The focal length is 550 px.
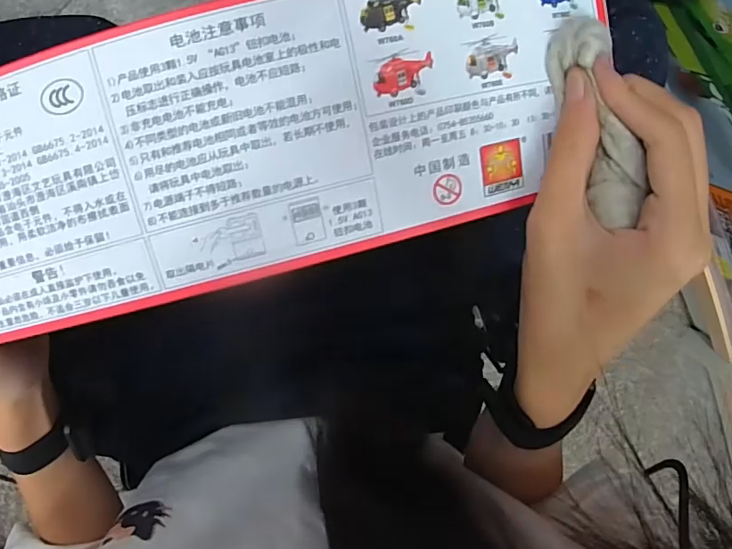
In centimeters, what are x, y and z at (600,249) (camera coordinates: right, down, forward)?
(8.7, -0.8, 18.8)

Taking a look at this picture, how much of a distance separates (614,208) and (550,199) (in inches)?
1.00

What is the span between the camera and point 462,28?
0.18 metres

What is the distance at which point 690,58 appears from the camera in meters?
0.37

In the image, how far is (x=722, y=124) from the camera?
0.40 m

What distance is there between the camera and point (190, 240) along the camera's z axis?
18.2 cm

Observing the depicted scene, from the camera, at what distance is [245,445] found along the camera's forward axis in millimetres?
325

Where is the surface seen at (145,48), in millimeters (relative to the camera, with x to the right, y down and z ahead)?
(-68, -72, 152)

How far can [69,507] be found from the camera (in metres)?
0.27

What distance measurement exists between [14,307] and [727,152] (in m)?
0.55

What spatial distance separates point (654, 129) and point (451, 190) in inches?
3.17

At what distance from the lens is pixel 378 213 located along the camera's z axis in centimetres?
19.7

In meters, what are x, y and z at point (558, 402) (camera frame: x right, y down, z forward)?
(0.089, 0.058, 0.233)

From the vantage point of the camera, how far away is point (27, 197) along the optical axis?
159 mm

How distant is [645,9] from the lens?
12.13 inches
